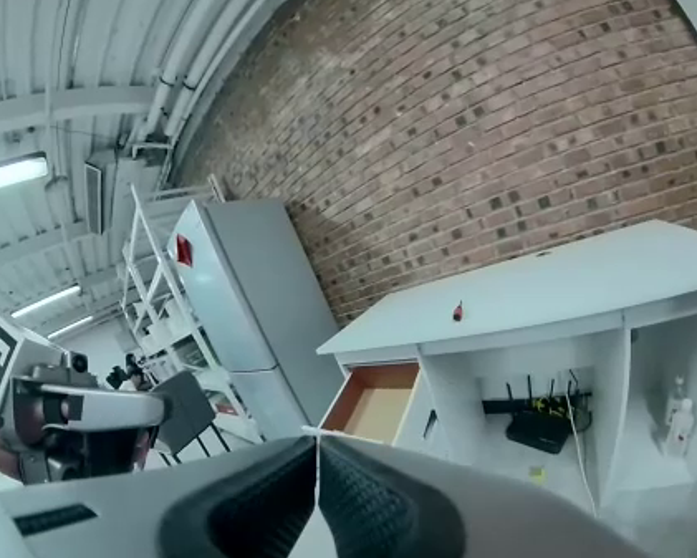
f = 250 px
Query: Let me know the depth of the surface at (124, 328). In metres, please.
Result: 4.000 m
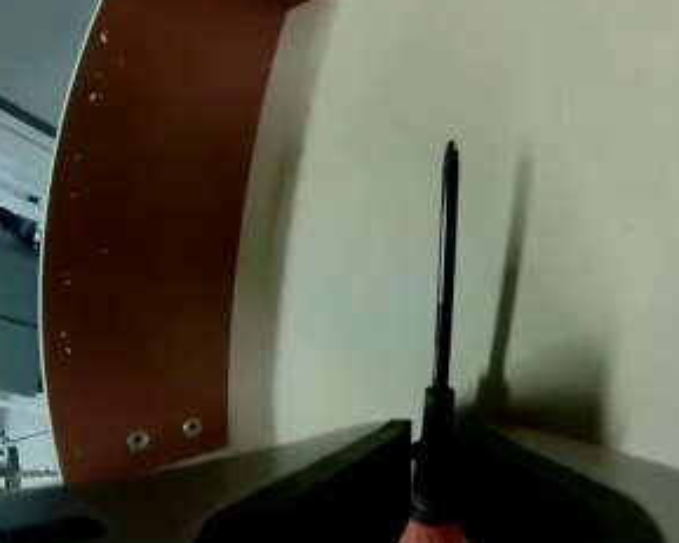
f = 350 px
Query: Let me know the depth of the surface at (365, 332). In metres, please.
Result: 0.129 m
